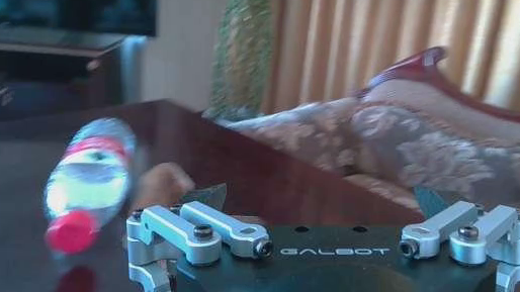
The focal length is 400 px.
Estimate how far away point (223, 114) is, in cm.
221.9
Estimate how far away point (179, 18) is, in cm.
271.6
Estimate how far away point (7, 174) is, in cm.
45.3
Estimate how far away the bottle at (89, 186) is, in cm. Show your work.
Actual size ≈ 7.4 cm
Edges: (56, 166), (122, 207)
Size in pixels = sqrt((122 - 56)^2 + (207 - 166)^2) = 78 px
Depth = focal length * actual size / size in pixels = 400 * 7.4 / 78 = 37.9 cm
